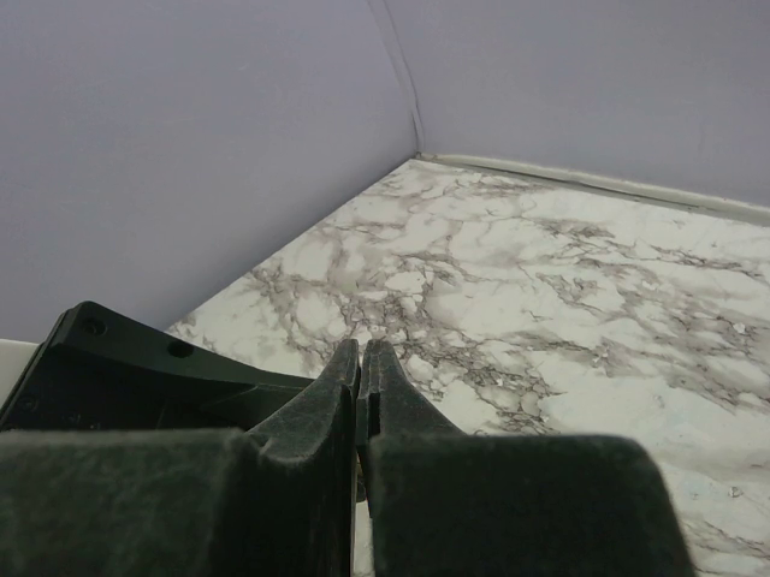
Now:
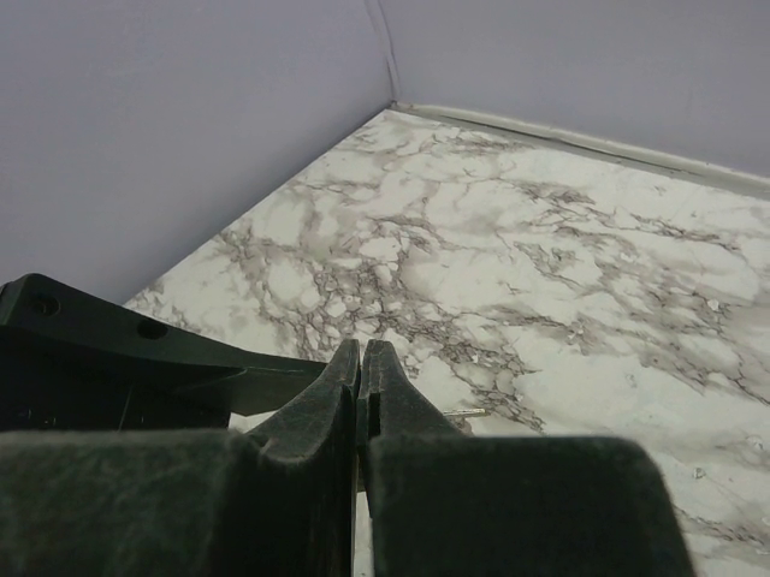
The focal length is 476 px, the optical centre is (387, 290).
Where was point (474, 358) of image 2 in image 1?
[499, 382]
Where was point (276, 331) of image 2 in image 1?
[302, 358]
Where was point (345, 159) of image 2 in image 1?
[372, 203]
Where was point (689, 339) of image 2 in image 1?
[717, 361]
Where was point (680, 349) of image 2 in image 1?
[708, 370]
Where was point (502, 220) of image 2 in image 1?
[524, 254]
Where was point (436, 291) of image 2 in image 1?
[460, 320]
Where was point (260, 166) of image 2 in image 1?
[291, 209]
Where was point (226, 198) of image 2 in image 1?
[259, 239]
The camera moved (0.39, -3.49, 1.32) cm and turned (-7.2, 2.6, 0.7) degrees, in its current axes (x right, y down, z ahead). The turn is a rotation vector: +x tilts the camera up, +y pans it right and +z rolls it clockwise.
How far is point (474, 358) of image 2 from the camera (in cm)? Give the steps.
In image 1: (499, 382)
Lens distortion: small
With the camera's turn undone = (499, 382) rotated by (7.2, -2.6, -0.7) degrees = (476, 319)
Shift in y = 319 - 358 = -39 px
Pixels from centre = 319 - 290 = 29 px
Depth = (focal length * move down - pixels from centre * move ahead) / shift = (476 * (-3.49) - 29 * 1.32) / (-39) = (-1661.24 - 38.28) / (-39) = -1699.52 / (-39) = 43.6 cm
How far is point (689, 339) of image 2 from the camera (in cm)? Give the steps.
In image 1: (717, 361)
Lens distortion: small
With the camera's turn undone = (717, 361) rotated by (7.2, -2.6, -0.7) degrees = (683, 296)
Shift in y = 296 - 339 = -43 px
Pixels from centre = 296 - 290 = 6 px
Depth = (focal length * move down - pixels from centre * move ahead) / shift = (476 * (-3.49) - 6 * 1.32) / (-43) = (-1661.24 - 7.92) / (-43) = -1669.16 / (-43) = 38.8 cm
